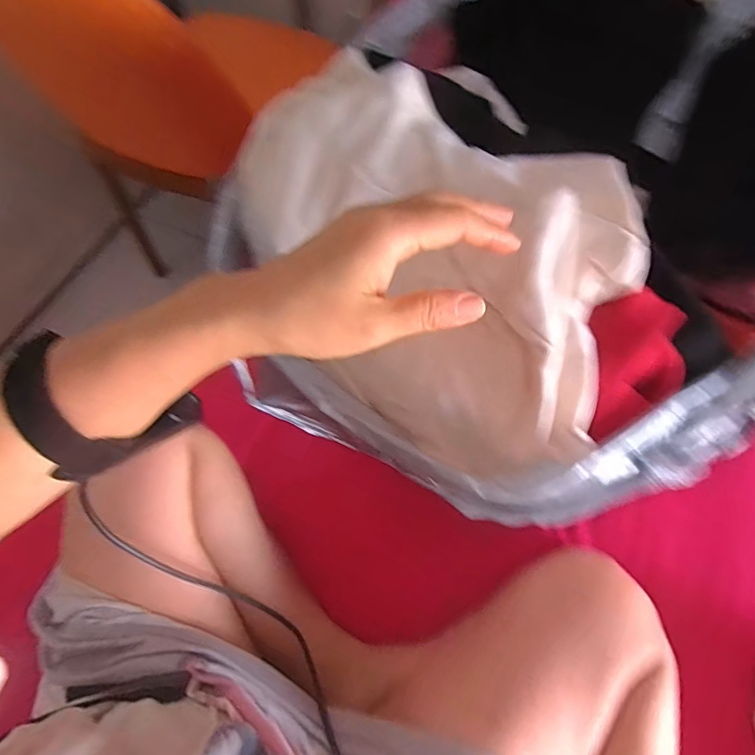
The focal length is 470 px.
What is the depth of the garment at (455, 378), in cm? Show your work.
Opposite edges: (258, 115), (638, 290)
Real size: about 33.3 cm
Size in pixels = sqrt((638 - 258)^2 + (290 - 115)^2) = 418 px
Distance = focal length * real size / size in pixels = 470 * 33.3 / 418 = 37.4 cm
